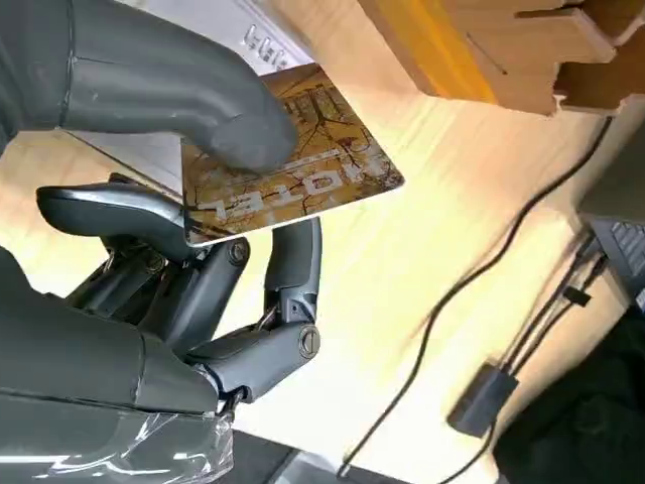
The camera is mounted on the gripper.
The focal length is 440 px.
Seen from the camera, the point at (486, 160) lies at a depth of 0.332 metres.
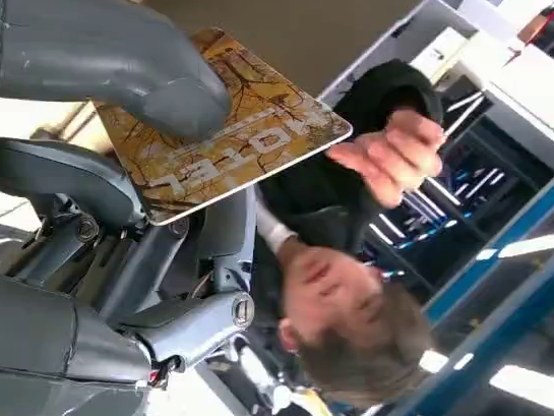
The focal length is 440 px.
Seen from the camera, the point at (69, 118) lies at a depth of 0.523 metres.
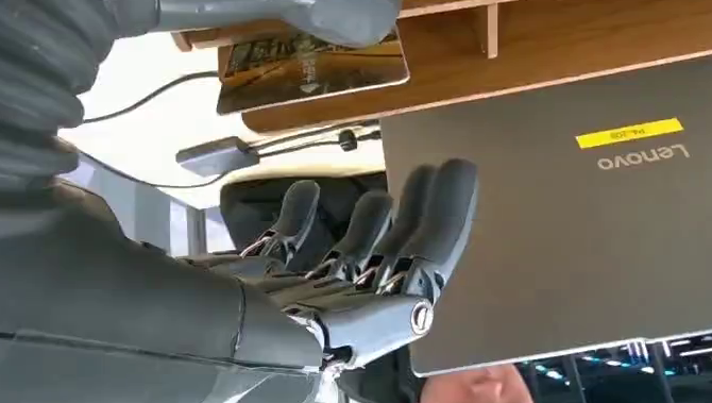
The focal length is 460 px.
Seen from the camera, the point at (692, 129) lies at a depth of 0.319 metres.
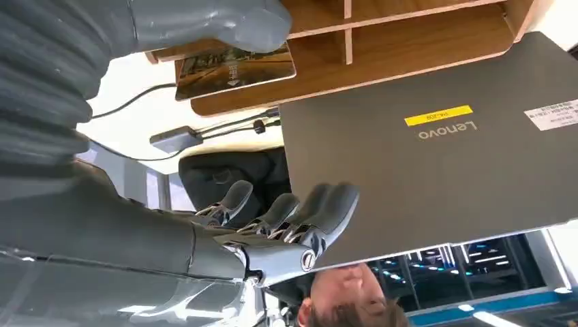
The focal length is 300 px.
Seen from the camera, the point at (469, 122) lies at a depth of 0.334 metres.
